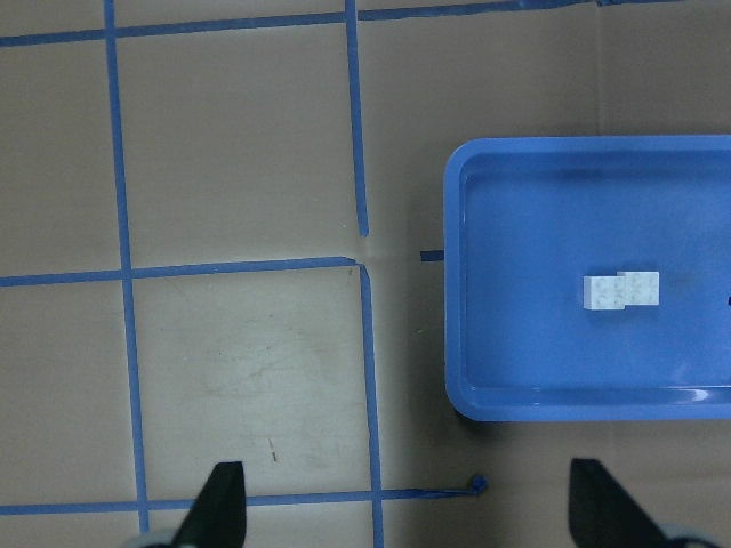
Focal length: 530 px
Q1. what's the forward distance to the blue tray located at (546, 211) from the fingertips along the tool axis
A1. 376 mm

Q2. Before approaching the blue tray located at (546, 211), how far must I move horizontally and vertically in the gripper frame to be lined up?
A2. right by 161 mm, then up by 80 mm

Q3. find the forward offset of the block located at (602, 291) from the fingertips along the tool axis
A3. 350 mm

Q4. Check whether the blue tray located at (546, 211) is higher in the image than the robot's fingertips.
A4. yes

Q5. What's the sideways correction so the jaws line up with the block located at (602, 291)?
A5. right by 208 mm

